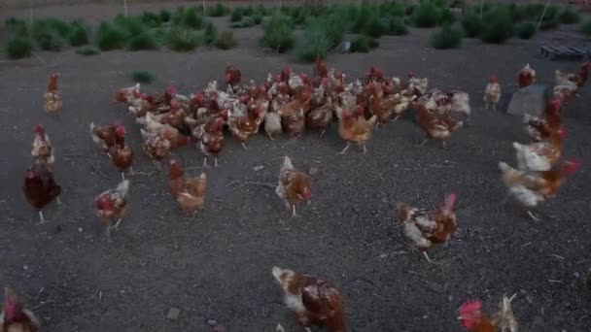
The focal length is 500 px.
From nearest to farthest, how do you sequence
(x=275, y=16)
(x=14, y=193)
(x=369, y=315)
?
(x=369, y=315)
(x=14, y=193)
(x=275, y=16)

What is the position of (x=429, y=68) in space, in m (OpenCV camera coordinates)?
(2.45, -1.79, 9.09)

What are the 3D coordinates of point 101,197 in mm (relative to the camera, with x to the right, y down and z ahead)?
(-1611, 263, 4121)

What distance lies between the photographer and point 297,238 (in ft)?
13.9

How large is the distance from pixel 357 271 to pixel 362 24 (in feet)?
32.5

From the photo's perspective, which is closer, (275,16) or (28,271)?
(28,271)

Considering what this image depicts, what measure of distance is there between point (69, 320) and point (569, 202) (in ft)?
14.3

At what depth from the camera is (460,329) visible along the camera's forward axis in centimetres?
328

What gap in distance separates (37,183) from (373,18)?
9669 millimetres

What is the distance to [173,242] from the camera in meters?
4.25

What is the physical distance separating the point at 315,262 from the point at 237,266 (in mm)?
617

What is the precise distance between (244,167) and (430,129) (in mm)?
2158

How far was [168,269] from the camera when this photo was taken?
391cm

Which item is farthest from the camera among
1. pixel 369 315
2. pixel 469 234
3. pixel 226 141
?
pixel 226 141

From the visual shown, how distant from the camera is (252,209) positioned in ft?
15.5

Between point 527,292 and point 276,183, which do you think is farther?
point 276,183

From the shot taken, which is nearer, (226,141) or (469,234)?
(469,234)

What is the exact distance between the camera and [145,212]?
468cm

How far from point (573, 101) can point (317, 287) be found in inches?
235

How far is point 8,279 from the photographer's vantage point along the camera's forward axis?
12.5 ft

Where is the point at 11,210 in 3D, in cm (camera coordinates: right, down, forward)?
(-270, 42, 470)

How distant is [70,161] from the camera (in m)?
5.69

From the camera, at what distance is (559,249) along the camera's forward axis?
397 centimetres
